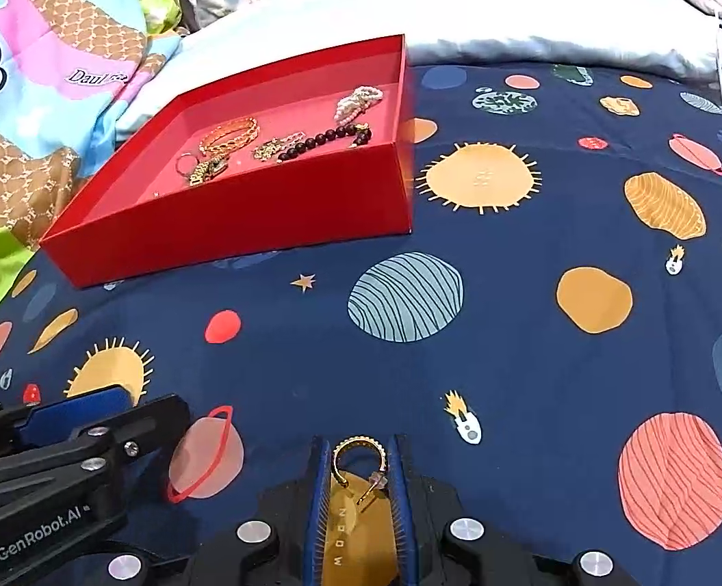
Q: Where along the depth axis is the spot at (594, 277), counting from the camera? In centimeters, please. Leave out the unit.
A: 16.3
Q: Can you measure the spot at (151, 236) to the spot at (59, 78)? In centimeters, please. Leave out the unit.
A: 54.5
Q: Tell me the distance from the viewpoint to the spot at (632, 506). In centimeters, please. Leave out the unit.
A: 9.9
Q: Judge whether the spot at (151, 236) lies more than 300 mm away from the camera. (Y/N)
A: N
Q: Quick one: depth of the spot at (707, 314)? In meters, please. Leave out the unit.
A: 0.136
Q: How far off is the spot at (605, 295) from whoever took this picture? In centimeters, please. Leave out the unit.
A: 15.5
